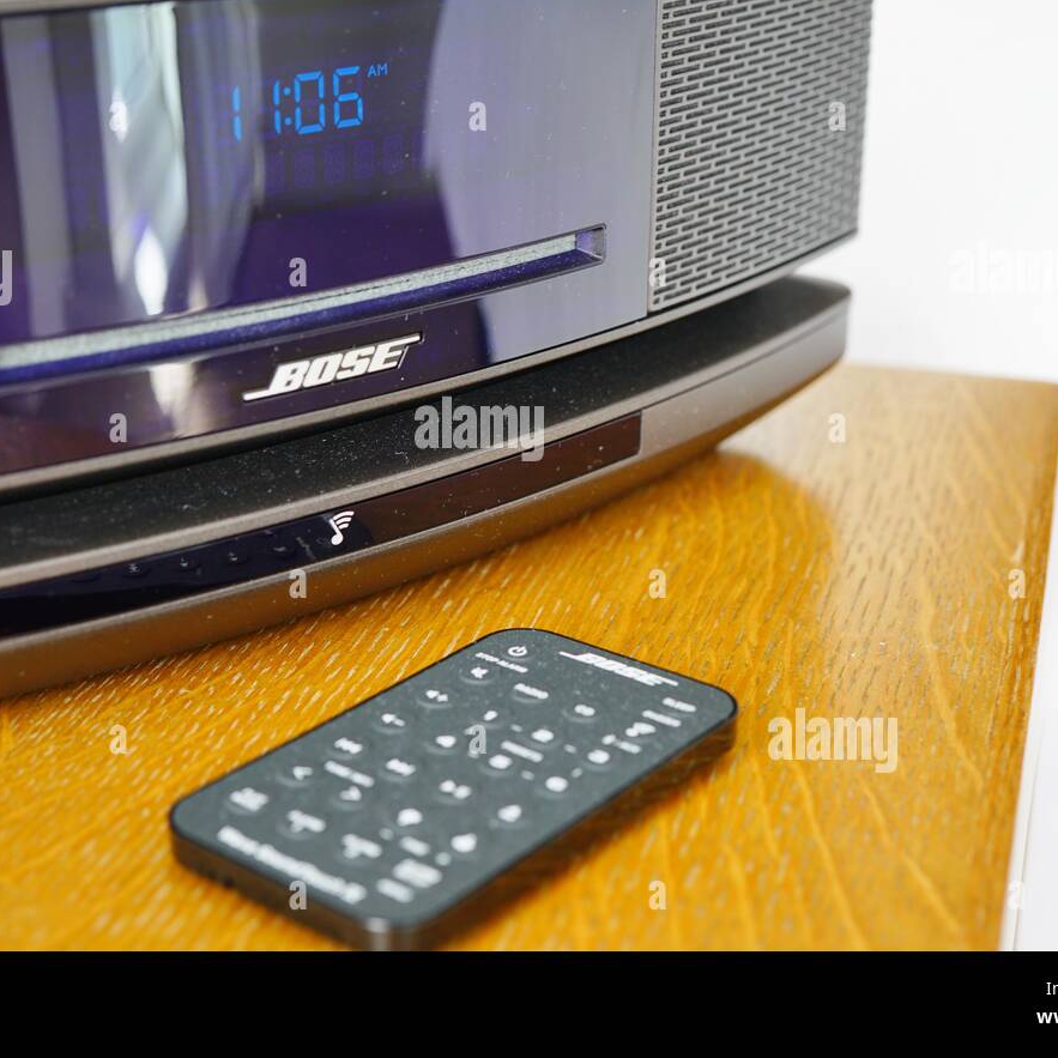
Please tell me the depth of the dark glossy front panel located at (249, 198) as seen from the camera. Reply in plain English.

Roughly 0.487 m from the viewpoint.

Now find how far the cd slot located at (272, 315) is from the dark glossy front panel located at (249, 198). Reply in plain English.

0.024 m or so.

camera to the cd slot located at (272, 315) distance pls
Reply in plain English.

About 0.499 m.

